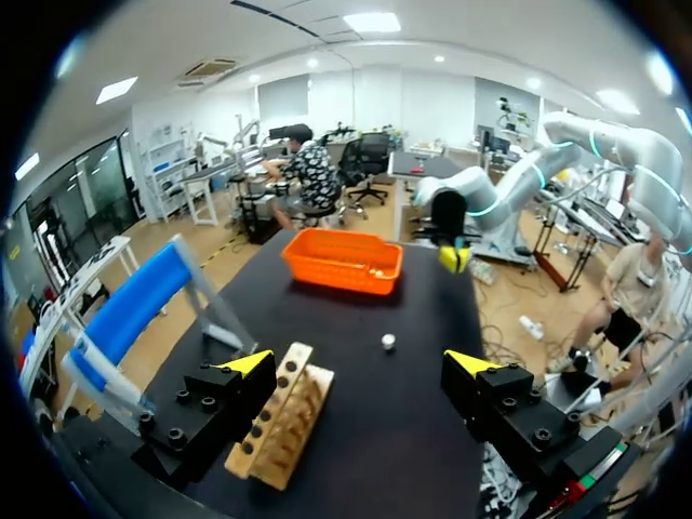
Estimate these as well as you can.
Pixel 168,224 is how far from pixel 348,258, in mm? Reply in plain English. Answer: The real-world distance between pixel 348,258 and pixel 168,224 is approximately 4095 millimetres.
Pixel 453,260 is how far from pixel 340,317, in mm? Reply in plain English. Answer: The real-world distance between pixel 340,317 and pixel 453,260 is approximately 288 millimetres.
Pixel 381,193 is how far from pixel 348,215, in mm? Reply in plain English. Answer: The real-world distance between pixel 348,215 and pixel 381,193 is approximately 778 millimetres.
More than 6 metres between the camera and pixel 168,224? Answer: no
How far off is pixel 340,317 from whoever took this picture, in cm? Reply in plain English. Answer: The distance between the lens and pixel 340,317 is 51.4 centimetres.
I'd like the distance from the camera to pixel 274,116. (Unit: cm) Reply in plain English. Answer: The estimated depth of pixel 274,116 from the camera is 458.1 centimetres.
